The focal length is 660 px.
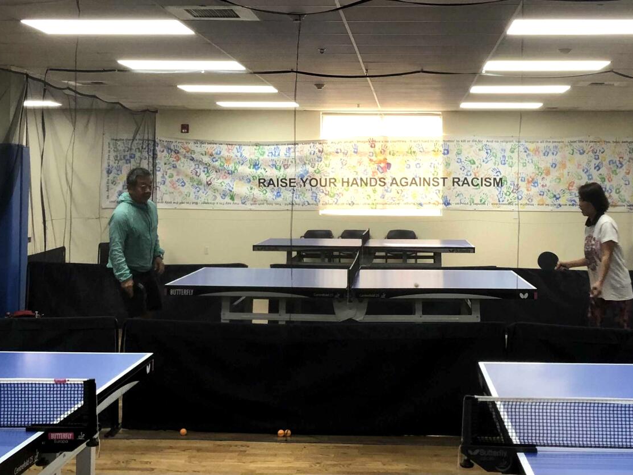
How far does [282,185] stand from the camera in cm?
613

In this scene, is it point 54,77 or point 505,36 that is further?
point 54,77

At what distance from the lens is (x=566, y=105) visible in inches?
223

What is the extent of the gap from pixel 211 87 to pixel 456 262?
2862 mm

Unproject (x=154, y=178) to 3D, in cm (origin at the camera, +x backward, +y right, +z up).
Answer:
(-596, -146, 53)

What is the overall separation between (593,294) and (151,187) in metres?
3.38

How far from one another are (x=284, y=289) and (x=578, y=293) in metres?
2.56

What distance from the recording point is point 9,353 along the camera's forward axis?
9.27 ft

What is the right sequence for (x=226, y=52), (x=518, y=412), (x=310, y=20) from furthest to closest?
(x=226, y=52) > (x=310, y=20) > (x=518, y=412)

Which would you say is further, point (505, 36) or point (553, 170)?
point (553, 170)

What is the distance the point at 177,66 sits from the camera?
5636 millimetres

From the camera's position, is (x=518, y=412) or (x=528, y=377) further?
(x=528, y=377)

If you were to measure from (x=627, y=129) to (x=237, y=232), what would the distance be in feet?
11.1

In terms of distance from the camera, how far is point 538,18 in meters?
4.08

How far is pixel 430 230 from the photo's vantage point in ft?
20.9

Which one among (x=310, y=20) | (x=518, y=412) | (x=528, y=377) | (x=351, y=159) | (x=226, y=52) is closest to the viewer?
(x=518, y=412)

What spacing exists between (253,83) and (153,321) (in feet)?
10.2

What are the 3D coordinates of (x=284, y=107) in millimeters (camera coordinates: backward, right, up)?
(-6220, -298, 1214)

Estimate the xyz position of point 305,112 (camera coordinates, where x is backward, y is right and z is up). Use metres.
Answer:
(-6.33, -0.11, 1.19)

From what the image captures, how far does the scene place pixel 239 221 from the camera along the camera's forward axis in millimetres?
6079

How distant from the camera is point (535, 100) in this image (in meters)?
5.77

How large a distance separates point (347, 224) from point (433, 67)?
1.69 m

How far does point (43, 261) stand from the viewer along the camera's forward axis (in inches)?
228
